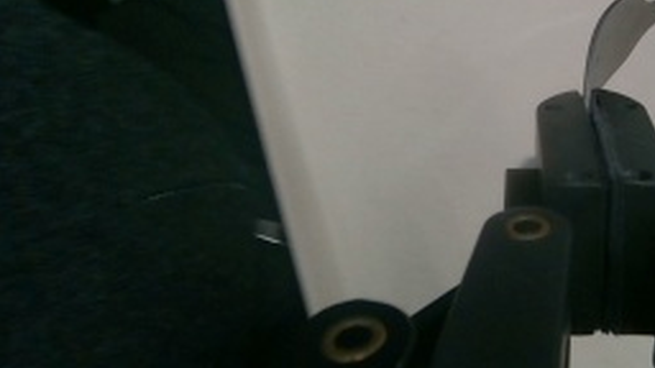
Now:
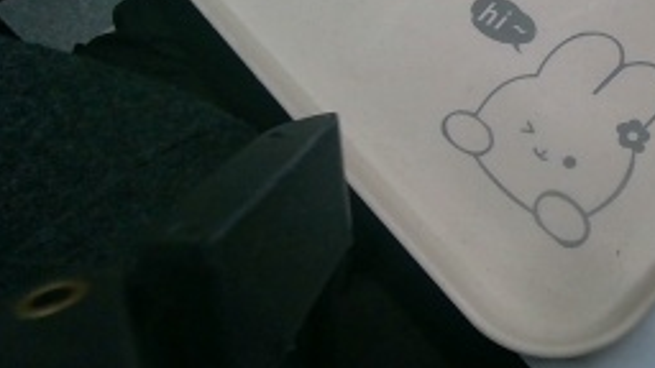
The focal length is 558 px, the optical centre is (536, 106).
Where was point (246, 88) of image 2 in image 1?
[258, 151]
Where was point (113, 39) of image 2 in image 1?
[162, 3]
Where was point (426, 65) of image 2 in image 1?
[447, 218]
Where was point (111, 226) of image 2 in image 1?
[60, 268]
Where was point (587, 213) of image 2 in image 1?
out of view
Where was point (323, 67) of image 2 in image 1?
[340, 173]
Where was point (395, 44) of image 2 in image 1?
[424, 177]
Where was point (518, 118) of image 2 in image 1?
hidden
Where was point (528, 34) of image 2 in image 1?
hidden
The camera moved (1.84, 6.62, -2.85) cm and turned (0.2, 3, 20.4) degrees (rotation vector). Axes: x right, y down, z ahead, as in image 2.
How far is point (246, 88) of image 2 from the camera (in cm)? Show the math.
Same point in image 1: (258, 151)
Lens distortion: small
Corrected for the turn = (258, 151) rotated by (-0.2, -3, -20.4) degrees = (256, 256)
Shift in y = 256 − 88 = 168 px
Pixels from centre = 256 − 106 = 150 px
Depth = (focal length × move down − pixels from centre × move ahead) ÷ shift = (558 × 6.62 − 150 × (-2.85)) ÷ 168 = (3693.96 − (-427.5)) ÷ 168 = 4121.46 ÷ 168 = 24.5 cm
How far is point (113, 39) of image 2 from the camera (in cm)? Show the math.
Same point in image 1: (162, 3)
Lens distortion: small
Corrected for the turn = (162, 3) rotated by (-0.2, -3, -20.4) degrees = (106, 148)
Shift in y = 148 − 39 = 109 px
Pixels from centre = 148 − 106 = 42 px
Depth = (focal length × move down − pixels from centre × move ahead) ÷ shift = (558 × 6.62 − 42 × (-2.85)) ÷ 109 = (3693.96 − (-119.7)) ÷ 109 = 3813.66 ÷ 109 = 35.0 cm
